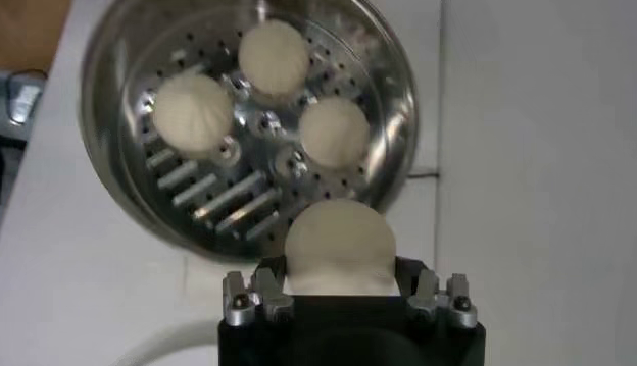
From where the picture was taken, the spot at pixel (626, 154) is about 29 cm away.
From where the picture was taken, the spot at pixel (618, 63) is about 31 cm away.
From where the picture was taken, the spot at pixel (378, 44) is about 34 cm away.
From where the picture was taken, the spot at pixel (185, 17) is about 36 cm away.
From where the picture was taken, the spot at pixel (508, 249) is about 39 cm away.
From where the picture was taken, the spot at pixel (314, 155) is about 35 cm away.
